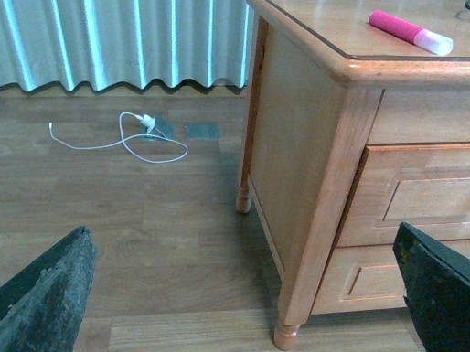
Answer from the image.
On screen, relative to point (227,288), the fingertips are higher.
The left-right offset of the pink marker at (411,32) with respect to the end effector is 19.8 cm right.
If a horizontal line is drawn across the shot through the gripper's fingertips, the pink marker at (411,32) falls above it.
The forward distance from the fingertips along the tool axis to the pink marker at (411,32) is 30.3 cm.
